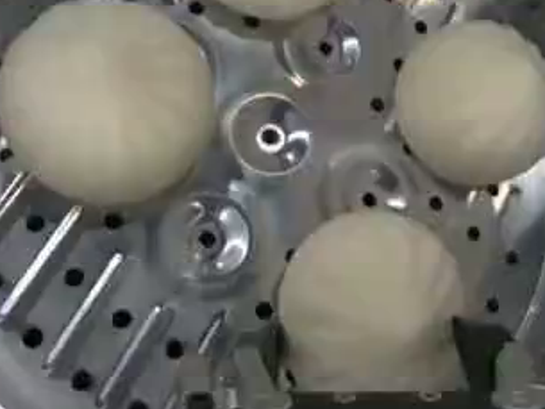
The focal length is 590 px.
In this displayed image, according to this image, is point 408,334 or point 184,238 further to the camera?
point 184,238

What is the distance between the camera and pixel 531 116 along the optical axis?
0.738ft

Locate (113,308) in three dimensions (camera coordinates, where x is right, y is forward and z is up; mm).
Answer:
(-58, 224, -38)

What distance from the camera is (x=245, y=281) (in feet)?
0.77

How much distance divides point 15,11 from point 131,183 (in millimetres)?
98

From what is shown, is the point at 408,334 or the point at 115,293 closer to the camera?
the point at 408,334

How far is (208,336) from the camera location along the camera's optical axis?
226 mm

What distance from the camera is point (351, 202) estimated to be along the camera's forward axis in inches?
9.74

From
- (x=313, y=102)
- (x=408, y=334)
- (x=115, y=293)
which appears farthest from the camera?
(x=313, y=102)

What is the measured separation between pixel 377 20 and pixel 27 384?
207 mm

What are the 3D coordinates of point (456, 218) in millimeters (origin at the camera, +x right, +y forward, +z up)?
(82, 253, -6)

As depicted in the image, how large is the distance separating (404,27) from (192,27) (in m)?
0.10

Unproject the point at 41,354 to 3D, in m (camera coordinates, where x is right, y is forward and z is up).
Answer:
(-0.080, 0.215, -0.053)

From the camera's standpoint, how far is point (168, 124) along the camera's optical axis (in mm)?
202

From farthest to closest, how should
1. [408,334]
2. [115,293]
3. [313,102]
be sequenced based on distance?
[313,102] → [115,293] → [408,334]

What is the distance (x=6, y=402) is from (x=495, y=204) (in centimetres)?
20.9

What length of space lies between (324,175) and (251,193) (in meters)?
0.03

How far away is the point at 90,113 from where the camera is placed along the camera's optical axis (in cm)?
19.5

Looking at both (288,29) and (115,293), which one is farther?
(288,29)

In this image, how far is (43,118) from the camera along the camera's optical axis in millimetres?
197

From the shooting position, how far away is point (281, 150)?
0.25 metres

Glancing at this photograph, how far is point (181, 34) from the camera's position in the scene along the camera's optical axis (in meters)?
0.22

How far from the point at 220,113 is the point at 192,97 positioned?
0.04 meters
